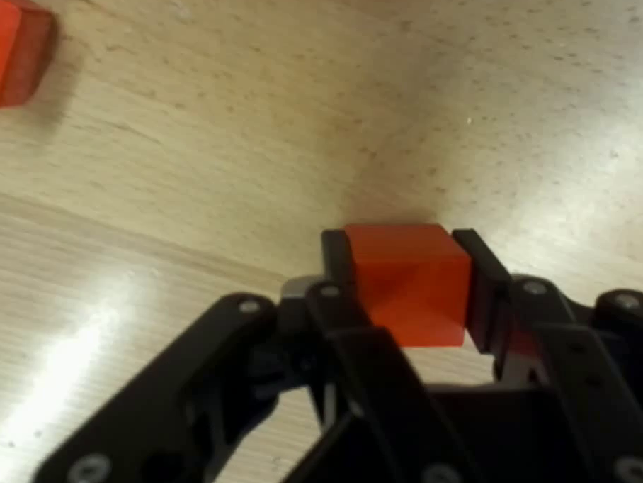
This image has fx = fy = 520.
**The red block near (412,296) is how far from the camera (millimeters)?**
146 mm

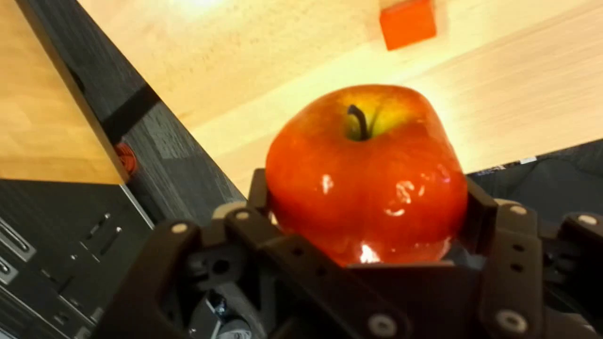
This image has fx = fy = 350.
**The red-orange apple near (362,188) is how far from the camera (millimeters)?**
121 mm

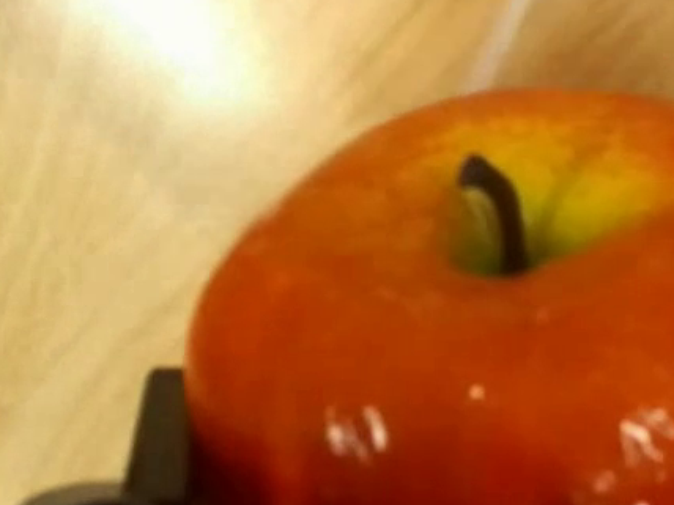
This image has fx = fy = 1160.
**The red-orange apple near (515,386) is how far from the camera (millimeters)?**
119 mm

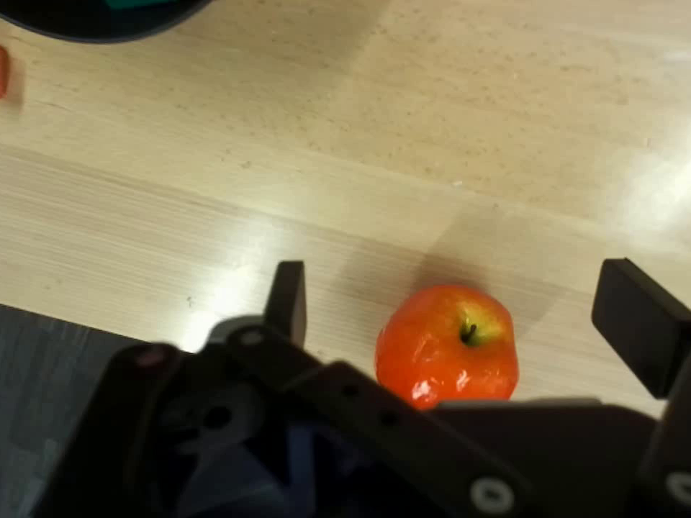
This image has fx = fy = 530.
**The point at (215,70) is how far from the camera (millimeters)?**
276 mm

